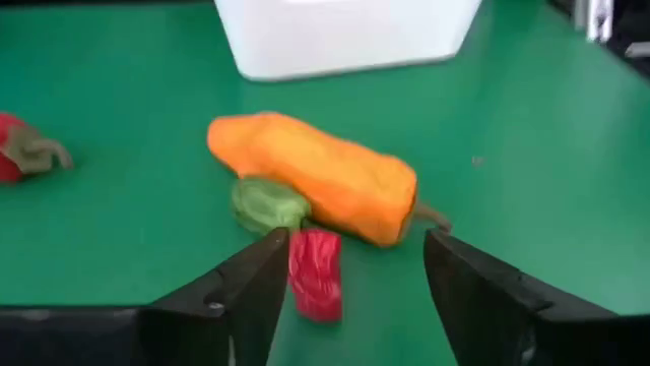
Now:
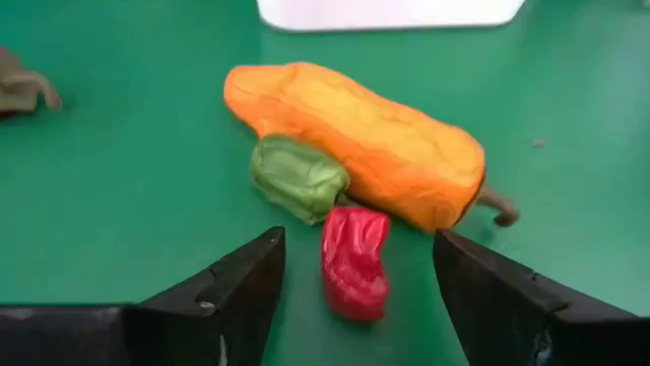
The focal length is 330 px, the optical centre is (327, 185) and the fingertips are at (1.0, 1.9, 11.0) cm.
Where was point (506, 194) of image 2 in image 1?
[438, 208]
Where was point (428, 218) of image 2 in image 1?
[375, 233]
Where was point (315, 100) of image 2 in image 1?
[279, 145]
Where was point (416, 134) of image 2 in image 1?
[360, 167]
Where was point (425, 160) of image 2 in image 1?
[367, 187]
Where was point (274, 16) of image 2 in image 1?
[250, 69]
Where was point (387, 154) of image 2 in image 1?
[338, 184]
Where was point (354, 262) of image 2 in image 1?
[313, 274]
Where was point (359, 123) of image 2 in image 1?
[314, 161]
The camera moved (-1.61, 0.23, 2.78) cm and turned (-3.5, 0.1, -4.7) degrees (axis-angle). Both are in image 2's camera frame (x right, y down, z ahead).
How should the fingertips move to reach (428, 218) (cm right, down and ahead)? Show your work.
Match in image 1: (375, 233)
Lens distortion: small
Corrected for the turn = (375, 233) rotated by (3.5, -0.1, 4.7) degrees = (371, 216)
Disparity in x = 371 - 428 = -57 px
Pixels from centre = 371 - 327 = 44 px
Depth = (focal length * move right - pixels from centre * move ahead) / disparity = (330 * (-1.61) - 44 * 2.78) / (-57) = (-531.3 - 122.32) / (-57) = -653.62 / (-57) = 11.5 cm
Right of the camera = (x - centre x) * depth / focal length = (428 - 327) * 11.5 / 330 = 3.5 cm
Down from the camera = (y - centre y) * depth / focal length = (218 - 185) * 11.5 / 330 = 1.1 cm
Offset = (right, down, depth) - fingertips = (3.5, 1.1, 11.5) - (1.0, 1.9, 11.0) = (2.5, -0.8, 0.5) cm
Is that point where the fingertips would close? maybe
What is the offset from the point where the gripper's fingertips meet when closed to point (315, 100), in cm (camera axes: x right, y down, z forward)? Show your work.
Match in image 1: (279, 145)
Lens distortion: small
Corrected for the turn = (279, 145) rotated by (3.5, -0.1, 4.7) degrees = (282, 120)
Disparity in x = 282 - 315 = -33 px
Pixels from centre = 282 - 327 = -45 px
Depth = (focal length * move right - pixels from centre * move ahead) / disparity = (330 * (-1.61) - (-45) * 2.78) / (-33) = (-531.3 - (-125.1)) / (-33) = -406.2 / (-33) = 12.3 cm
Right of the camera = (x - centre x) * depth / focal length = (315 - 327) * 12.3 / 330 = -0.4 cm
Down from the camera = (y - centre y) * depth / focal length = (100 - 185) * 12.3 / 330 = -3.2 cm
Offset = (right, down, depth) - fingertips = (-0.4, -3.2, 12.3) - (1.0, 1.9, 11.0) = (-1.4, -5.1, 1.3) cm
Is that point where the fingertips would close? no
